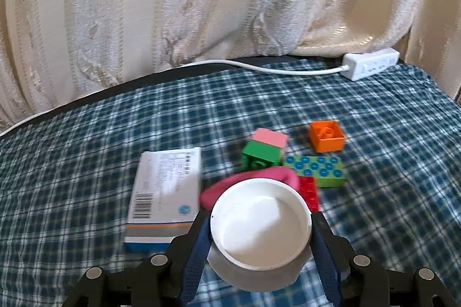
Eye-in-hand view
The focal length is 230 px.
Input: What's the actual width across the small white round plastic cup?
A. 4.8 centimeters B. 7.2 centimeters
Output: A. 4.8 centimeters
Input: Give the depth of the small white round plastic cup relative to the camera.
A. 7.2 centimeters B. 17.3 centimeters C. 26.8 centimeters D. 11.2 centimeters
Output: D. 11.2 centimeters
